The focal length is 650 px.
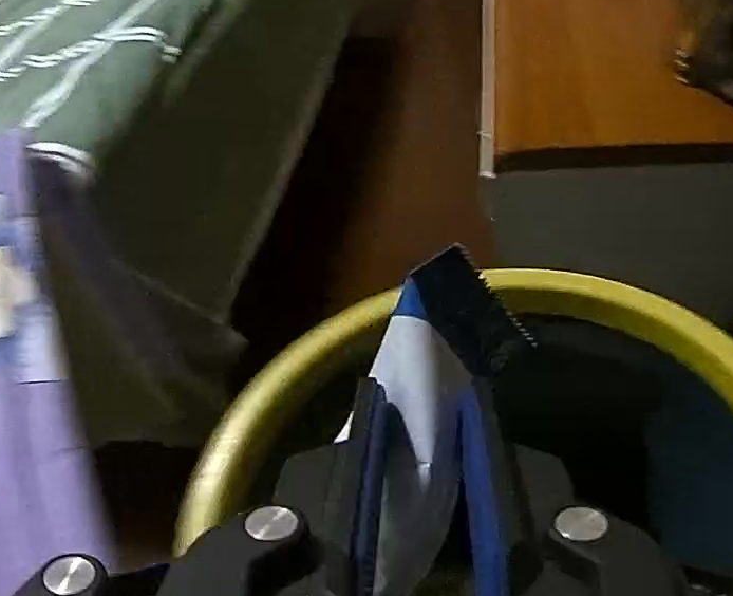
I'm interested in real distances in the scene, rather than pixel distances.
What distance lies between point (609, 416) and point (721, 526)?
0.079 metres

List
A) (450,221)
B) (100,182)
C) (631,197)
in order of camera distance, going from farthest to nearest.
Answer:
(450,221) > (100,182) > (631,197)

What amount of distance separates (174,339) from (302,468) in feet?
2.367

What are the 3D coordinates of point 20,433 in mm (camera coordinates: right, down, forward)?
(-129, 53, 215)

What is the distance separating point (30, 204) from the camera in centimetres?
30.8

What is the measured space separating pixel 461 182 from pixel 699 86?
951 millimetres

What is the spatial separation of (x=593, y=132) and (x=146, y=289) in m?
0.530

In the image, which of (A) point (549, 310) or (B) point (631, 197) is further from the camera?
(B) point (631, 197)

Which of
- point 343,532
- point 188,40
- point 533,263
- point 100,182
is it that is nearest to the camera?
point 343,532

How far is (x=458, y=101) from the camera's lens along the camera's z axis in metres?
1.715

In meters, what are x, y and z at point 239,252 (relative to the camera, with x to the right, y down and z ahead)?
(-0.206, -0.072, 1.036)

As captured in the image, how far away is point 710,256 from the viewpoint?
1.914ft

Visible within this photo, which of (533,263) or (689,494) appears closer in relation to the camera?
(689,494)

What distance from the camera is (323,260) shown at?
1.402 metres

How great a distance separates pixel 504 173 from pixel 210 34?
0.651 metres

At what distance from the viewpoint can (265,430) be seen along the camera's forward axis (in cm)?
26.2

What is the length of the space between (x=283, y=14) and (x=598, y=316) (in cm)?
116.1

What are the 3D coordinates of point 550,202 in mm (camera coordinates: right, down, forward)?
(167, -86, 567)

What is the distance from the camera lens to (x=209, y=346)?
0.817 meters

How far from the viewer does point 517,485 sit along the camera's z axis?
0.088 metres

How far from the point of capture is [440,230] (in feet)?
4.589

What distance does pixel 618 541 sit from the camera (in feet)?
0.241

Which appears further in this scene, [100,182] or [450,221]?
[450,221]
